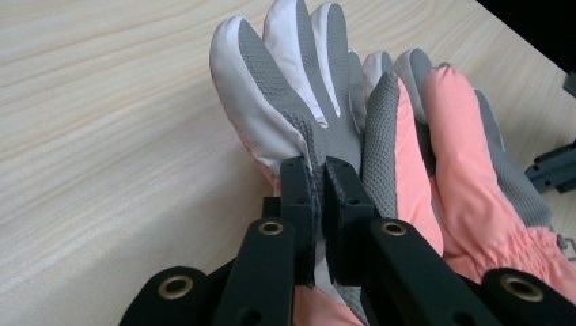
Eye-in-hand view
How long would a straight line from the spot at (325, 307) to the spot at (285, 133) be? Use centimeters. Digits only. 6.2
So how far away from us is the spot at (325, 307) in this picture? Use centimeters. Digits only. 9.6
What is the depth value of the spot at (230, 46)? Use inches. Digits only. 3.8
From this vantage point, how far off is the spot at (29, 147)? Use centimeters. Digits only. 14.1
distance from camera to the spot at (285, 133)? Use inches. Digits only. 4.4
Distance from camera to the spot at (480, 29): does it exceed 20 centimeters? Yes
